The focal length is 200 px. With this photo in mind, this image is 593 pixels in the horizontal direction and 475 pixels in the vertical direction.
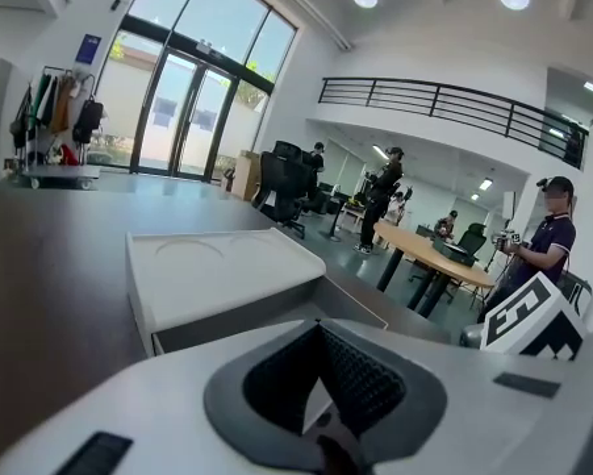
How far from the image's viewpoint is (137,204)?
45.2cm

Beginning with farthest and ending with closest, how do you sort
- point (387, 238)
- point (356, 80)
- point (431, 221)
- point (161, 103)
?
point (431, 221) > point (356, 80) > point (161, 103) > point (387, 238)

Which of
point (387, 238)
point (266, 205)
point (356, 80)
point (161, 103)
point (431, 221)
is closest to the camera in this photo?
point (387, 238)

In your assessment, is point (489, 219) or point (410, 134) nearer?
point (410, 134)

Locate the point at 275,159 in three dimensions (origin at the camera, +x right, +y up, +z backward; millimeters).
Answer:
(-216, 759, -1865)

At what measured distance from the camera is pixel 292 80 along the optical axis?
4073 mm

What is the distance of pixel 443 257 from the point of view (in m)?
1.173

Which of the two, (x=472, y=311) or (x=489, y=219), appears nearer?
(x=472, y=311)

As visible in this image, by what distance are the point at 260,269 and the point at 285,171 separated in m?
1.790

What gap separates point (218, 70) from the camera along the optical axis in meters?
3.202

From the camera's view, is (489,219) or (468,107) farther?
(489,219)

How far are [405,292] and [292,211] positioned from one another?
5.871 feet

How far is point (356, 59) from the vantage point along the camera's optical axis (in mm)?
3957

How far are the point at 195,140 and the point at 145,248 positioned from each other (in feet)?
14.726

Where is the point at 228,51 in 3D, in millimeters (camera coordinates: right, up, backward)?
(-1529, 3784, -3069)

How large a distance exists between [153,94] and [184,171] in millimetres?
1668

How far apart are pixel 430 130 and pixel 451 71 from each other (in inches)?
59.90

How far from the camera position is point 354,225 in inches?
190.73

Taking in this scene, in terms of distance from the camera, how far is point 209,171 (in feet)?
13.813

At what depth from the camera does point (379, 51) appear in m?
3.505

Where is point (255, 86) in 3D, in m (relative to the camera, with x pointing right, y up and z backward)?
(-1.018, 3.457, -3.847)

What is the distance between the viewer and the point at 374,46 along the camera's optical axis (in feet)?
11.687

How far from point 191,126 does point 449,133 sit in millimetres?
5079
